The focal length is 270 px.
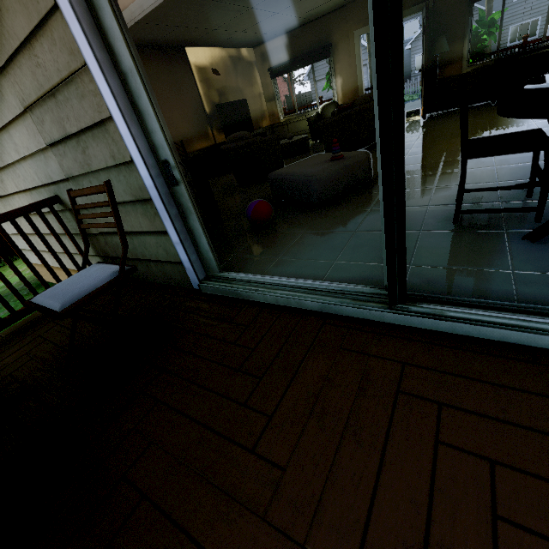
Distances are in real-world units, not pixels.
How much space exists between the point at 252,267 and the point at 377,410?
58.5 inches

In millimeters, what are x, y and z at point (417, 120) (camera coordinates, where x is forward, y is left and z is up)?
(6672, -3471, 3743)

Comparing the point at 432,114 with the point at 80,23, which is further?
the point at 432,114

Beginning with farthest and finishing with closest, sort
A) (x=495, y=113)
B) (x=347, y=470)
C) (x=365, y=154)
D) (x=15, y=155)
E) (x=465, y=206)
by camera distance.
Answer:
1. (x=495, y=113)
2. (x=365, y=154)
3. (x=15, y=155)
4. (x=465, y=206)
5. (x=347, y=470)

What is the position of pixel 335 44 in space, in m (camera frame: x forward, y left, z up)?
(7.27, -1.63, 6.10)

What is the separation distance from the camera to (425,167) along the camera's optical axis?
3.37 metres

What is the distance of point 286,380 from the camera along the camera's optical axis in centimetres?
125

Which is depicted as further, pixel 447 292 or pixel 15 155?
pixel 15 155

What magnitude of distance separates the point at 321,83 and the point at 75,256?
30.3 metres

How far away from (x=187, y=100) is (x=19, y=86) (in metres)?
5.45

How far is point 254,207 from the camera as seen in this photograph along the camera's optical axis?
9.29 ft

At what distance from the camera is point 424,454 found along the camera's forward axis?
0.88 meters

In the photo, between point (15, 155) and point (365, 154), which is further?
point (365, 154)

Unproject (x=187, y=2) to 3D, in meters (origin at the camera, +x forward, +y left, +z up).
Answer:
(4.30, 1.37, 4.27)

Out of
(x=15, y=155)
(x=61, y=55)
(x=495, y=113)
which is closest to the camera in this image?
(x=61, y=55)

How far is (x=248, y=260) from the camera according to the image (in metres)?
2.41

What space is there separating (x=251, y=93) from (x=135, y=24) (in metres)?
4.45

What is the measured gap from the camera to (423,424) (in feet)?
3.12

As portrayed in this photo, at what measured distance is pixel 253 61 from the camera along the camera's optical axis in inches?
330

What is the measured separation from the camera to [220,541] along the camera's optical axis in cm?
82

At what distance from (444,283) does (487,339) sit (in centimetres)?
43

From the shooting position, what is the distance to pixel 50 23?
4.83ft

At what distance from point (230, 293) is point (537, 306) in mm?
1635
